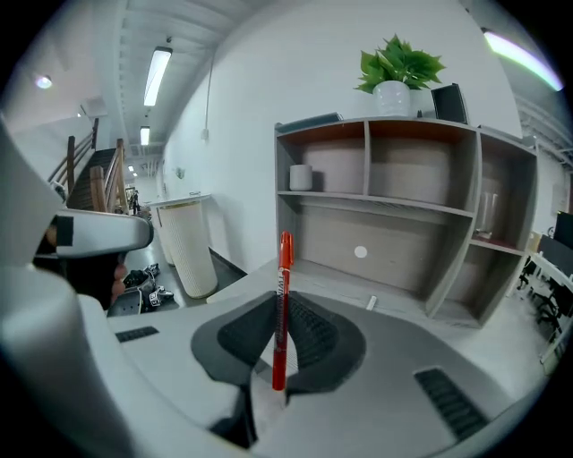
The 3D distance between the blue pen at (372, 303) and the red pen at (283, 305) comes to four hundred thirty-five millimetres.
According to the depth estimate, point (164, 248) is one thousand two hundred forty-seven millimetres from the camera.
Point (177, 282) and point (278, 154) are one thousand three hundred ninety-six millimetres apart.
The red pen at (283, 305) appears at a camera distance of one hundred four millimetres.
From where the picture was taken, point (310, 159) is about five hundred thirty-seven millimetres away.
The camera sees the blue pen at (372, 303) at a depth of three hundred sixty-six millimetres.
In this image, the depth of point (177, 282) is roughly one thousand thirty-nine millimetres.
